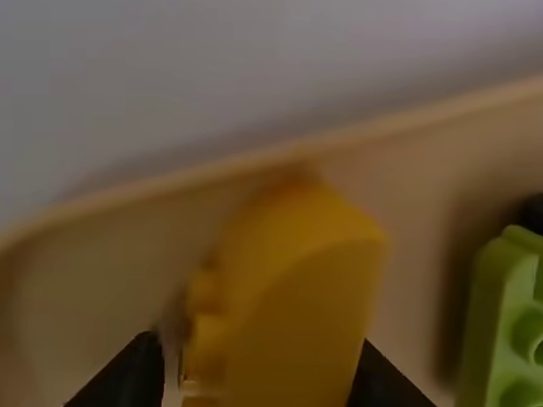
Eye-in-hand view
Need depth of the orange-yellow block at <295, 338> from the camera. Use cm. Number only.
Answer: 7.0
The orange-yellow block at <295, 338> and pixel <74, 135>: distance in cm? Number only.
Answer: 5.4
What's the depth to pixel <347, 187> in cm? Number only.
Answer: 9.6
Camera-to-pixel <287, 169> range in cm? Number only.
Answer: 9.2
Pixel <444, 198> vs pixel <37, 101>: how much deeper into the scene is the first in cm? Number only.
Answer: 2.2
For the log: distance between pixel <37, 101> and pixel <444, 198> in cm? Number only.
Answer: 8.5
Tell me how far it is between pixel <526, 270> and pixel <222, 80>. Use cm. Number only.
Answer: 6.8
